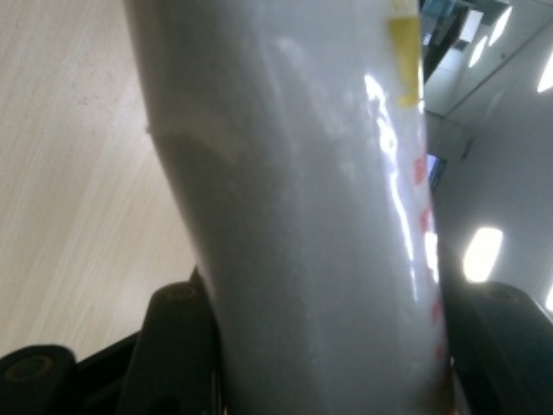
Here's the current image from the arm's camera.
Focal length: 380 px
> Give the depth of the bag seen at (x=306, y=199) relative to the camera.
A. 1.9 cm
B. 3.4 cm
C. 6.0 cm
C
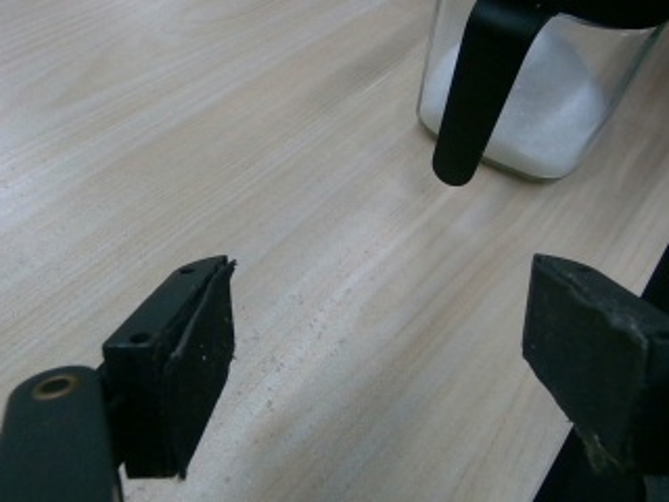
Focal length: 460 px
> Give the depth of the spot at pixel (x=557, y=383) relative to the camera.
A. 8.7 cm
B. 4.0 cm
A
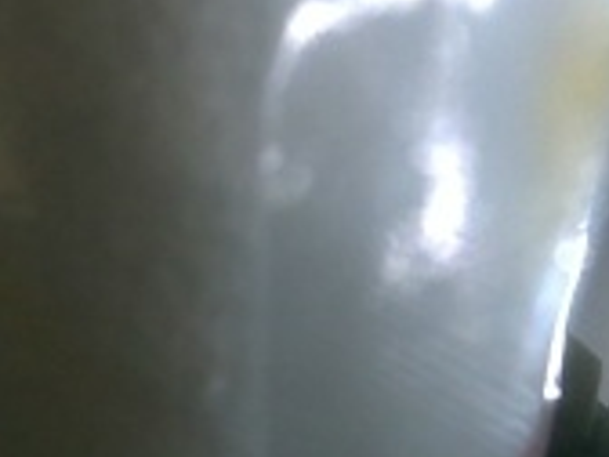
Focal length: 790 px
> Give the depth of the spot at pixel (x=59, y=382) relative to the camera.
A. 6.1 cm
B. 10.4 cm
A
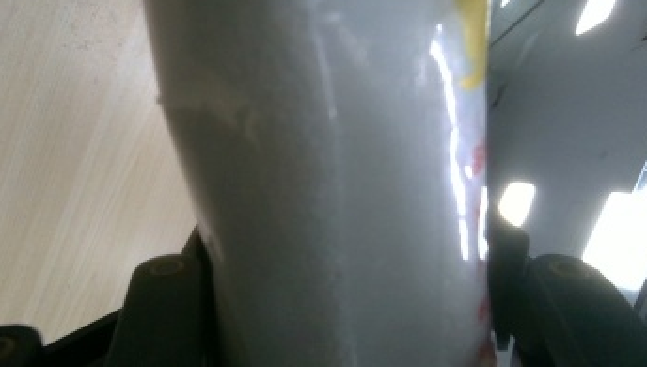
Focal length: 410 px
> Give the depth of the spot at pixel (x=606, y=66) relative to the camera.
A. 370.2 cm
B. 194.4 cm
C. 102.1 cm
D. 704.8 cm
C
